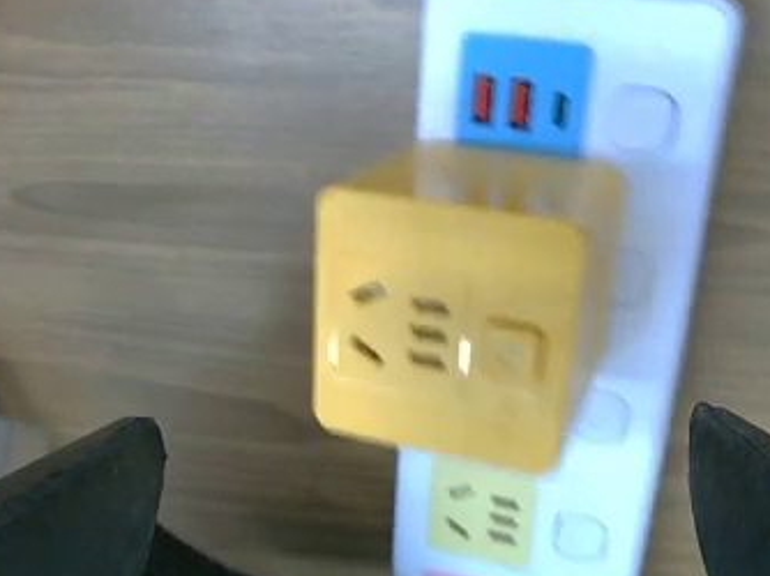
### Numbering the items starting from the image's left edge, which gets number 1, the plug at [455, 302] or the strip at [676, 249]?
The plug.

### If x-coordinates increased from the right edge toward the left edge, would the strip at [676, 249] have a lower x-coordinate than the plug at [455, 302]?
Yes.

